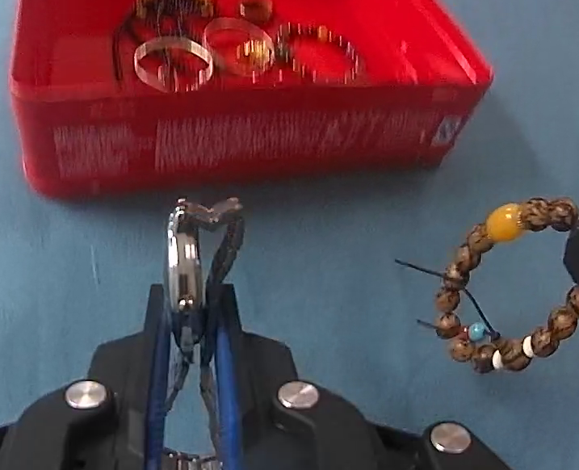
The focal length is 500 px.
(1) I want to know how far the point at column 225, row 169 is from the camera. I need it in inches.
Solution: About 10.0 in.
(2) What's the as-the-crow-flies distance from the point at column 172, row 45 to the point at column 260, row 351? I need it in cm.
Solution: About 26.4 cm.
